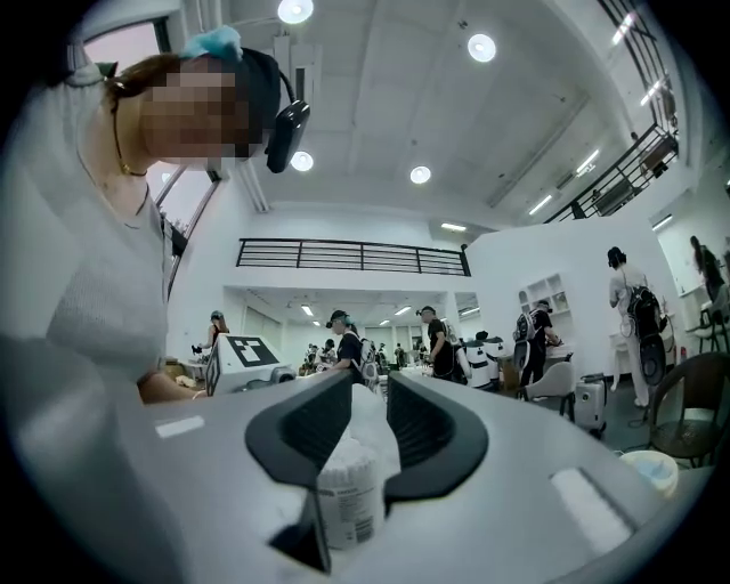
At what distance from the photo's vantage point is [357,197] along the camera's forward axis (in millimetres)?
4788

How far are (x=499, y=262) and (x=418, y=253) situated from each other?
80.28 inches

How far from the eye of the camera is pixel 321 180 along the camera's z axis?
15.265ft

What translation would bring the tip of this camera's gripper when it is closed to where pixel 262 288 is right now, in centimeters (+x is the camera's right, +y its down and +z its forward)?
(-243.2, -3.2, 348.7)

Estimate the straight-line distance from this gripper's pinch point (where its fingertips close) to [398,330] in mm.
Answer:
8001

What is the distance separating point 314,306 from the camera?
17.252ft

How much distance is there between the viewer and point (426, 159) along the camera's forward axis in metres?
4.12

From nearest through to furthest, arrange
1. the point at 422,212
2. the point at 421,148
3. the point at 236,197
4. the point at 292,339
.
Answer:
1. the point at 236,197
2. the point at 421,148
3. the point at 422,212
4. the point at 292,339

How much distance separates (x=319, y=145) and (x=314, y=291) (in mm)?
3854

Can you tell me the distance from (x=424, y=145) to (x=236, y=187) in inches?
191.13

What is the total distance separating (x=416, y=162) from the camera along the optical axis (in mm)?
4238

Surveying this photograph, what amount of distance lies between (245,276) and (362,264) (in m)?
2.72

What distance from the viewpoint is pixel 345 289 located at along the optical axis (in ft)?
12.31

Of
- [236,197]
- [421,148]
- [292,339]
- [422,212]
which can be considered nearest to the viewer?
[236,197]

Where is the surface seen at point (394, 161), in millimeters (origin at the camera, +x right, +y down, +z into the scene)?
(709, -3570, 4231)

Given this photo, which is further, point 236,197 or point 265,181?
point 265,181

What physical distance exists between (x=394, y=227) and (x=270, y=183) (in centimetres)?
399.4

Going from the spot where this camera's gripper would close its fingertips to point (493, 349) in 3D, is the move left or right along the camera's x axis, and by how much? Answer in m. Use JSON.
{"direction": "right", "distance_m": 2.436}

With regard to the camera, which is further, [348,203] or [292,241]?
[348,203]

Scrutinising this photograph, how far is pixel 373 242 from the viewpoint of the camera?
4.47 meters

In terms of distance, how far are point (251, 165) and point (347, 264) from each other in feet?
10.46

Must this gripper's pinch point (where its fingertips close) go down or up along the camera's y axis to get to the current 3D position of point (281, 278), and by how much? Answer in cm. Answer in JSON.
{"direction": "up", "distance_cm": 23.4}

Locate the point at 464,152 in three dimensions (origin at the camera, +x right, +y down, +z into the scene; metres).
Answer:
(2.724, -3.844, 3.783)

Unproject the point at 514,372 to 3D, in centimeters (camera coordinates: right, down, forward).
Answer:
(270.9, 158.8, 243.5)

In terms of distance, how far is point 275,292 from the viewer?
13.177 feet

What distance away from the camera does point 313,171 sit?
4.43 m
